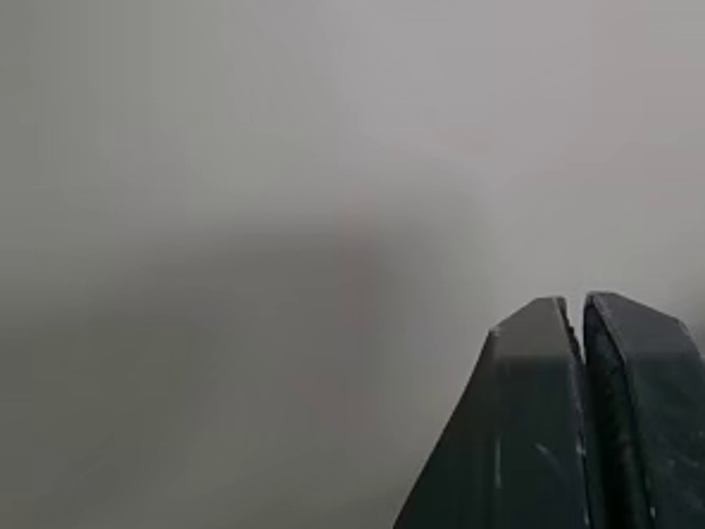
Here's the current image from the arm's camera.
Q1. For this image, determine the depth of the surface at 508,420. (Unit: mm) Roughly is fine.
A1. 70 mm

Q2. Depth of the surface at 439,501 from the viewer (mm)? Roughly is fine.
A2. 68 mm

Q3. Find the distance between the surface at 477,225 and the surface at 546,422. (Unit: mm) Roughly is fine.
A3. 71 mm

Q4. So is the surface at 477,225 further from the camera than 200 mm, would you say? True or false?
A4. False

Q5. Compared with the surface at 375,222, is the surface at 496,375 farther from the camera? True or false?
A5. False

